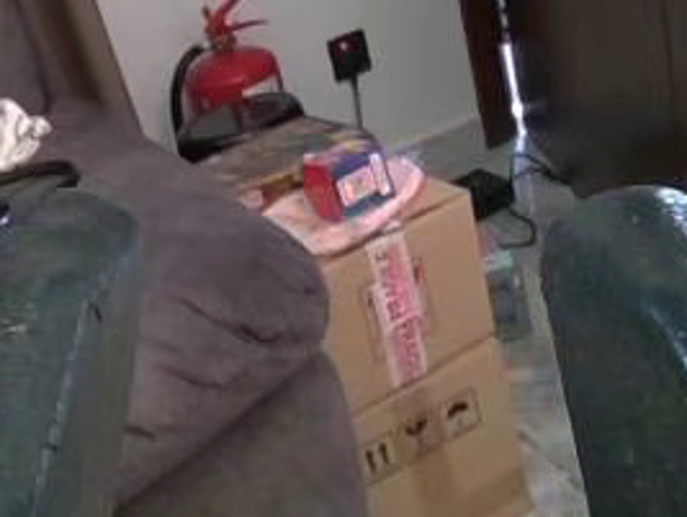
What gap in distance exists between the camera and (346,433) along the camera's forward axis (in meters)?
0.859

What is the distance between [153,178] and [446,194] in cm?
33.0

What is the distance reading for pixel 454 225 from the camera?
108.6cm

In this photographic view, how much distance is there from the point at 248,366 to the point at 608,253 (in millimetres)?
668

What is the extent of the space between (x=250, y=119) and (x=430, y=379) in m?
0.494

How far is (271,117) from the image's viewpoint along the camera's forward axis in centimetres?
142.2

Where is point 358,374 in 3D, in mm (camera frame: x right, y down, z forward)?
(14, 117, 1074)

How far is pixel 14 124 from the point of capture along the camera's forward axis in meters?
1.076

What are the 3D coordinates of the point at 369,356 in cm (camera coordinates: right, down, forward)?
(2.5, 9.9, 107.5)

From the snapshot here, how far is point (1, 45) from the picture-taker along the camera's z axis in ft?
3.687

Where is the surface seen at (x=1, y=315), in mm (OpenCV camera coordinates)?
(-24, 4, 72)

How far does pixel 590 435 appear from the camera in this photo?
9.4 centimetres

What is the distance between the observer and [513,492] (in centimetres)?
122.2

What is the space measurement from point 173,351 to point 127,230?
64.6cm

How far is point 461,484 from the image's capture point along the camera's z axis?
118.1 cm

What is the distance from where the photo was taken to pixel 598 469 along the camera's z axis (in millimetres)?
93
